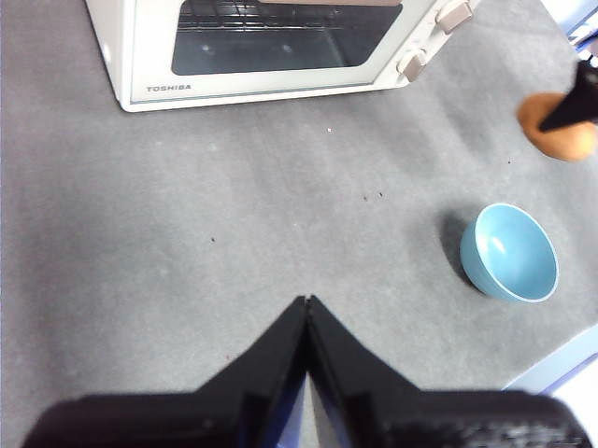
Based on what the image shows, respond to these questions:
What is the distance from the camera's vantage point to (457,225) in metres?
0.543

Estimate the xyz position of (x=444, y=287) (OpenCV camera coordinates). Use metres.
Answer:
(0.161, 0.073, 0.496)

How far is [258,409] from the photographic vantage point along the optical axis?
0.066 m

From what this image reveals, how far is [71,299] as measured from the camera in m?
0.347

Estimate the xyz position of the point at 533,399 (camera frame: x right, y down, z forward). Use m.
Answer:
(0.030, 0.023, 0.056)

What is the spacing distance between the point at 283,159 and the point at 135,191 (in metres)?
0.163

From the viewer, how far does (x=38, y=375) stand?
1.046ft

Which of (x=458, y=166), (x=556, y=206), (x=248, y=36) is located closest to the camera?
(x=248, y=36)

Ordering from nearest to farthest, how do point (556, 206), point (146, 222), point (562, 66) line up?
point (146, 222)
point (556, 206)
point (562, 66)

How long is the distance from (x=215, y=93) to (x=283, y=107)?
0.104 metres

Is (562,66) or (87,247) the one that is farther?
(562,66)

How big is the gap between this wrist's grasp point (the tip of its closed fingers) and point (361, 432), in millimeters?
64

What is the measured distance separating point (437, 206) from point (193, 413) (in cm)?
52.3

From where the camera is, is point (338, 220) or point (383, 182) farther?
point (383, 182)

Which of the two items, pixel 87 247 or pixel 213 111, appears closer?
pixel 87 247

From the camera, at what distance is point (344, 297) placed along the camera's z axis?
44.2 centimetres

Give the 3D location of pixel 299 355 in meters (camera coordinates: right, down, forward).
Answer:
(-0.002, 0.032, 0.103)

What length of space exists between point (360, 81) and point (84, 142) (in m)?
0.316

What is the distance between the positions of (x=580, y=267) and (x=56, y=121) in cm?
67.1

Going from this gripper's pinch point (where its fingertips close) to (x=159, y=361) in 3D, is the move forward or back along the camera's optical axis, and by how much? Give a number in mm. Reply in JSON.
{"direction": "forward", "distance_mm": 230}

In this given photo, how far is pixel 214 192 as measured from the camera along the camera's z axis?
0.433 meters

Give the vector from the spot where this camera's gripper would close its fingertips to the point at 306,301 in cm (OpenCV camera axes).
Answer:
(-0.1, -0.6, 0.6)

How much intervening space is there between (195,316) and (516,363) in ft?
1.199

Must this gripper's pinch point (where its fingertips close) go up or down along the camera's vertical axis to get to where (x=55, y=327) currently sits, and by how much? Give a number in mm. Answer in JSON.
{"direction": "down", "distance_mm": 51}

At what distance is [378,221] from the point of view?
0.498m

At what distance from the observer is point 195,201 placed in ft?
1.383

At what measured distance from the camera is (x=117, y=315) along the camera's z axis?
1.165ft
